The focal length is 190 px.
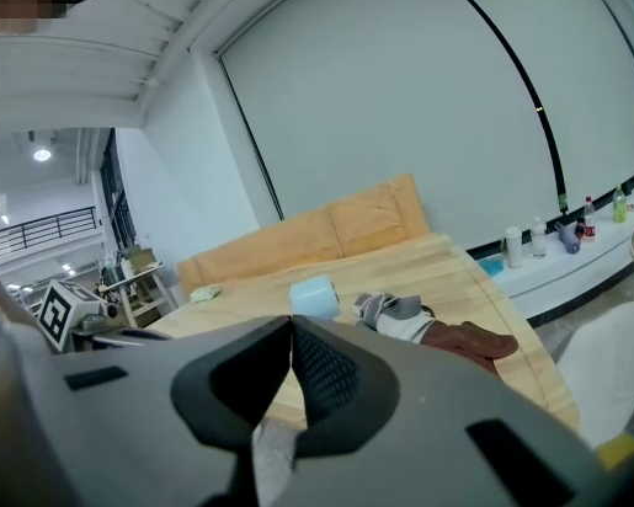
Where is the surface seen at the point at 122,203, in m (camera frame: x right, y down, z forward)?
(-4.232, -0.969, 2.702)

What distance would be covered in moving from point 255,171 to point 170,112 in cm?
110.0

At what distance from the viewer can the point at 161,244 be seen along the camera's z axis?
5.653 ft

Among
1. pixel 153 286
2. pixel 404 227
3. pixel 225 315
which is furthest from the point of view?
pixel 153 286

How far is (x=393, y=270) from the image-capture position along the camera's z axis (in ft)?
1.938

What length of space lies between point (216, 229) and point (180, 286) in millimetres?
905

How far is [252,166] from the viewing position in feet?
3.776

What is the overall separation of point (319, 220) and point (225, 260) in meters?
0.776

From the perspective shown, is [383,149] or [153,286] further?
[153,286]

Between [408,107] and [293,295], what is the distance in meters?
1.117

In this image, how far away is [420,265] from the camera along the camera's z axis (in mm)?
543

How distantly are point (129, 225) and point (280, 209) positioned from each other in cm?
393.5

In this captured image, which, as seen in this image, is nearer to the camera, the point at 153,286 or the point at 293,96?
the point at 293,96

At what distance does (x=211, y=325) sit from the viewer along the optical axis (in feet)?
2.070

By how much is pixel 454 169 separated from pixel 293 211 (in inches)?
40.08

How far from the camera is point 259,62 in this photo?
91.1 centimetres

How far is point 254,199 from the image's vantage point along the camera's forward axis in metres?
1.106

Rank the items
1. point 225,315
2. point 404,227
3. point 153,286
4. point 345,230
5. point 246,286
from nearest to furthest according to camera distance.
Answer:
point 225,315, point 404,227, point 345,230, point 246,286, point 153,286

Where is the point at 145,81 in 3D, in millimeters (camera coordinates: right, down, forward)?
(-1665, -1668, 901)

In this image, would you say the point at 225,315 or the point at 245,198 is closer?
the point at 225,315

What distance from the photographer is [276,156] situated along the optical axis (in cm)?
116.3

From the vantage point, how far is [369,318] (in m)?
0.363

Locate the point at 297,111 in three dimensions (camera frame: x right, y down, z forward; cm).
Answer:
(-10.8, -91.6, 99.4)
